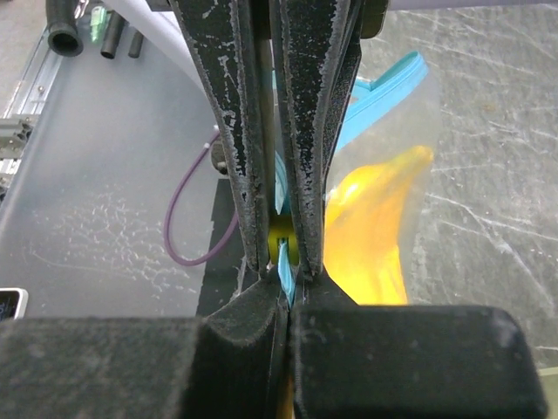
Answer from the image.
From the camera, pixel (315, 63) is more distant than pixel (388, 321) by 4.4 centimetres.
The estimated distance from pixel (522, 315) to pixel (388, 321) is 47.4 centimetres.
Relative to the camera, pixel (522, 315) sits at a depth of 40.6 centimetres.
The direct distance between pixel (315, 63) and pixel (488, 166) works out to 48.2 centimetres.
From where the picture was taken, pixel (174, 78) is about 66.4 centimetres away.
